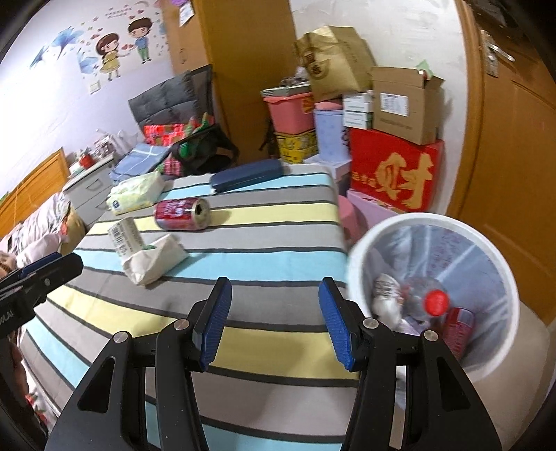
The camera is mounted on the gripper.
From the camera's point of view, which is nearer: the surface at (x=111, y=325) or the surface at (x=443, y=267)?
That's the surface at (x=111, y=325).
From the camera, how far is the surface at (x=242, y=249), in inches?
It's 10.7 inches away.
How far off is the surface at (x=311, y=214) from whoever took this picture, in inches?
The depth is 12.1 inches.
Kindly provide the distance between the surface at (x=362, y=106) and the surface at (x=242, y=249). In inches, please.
Straight line: 29.5 inches.
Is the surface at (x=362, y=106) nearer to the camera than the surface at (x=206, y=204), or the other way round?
The surface at (x=206, y=204) is closest.
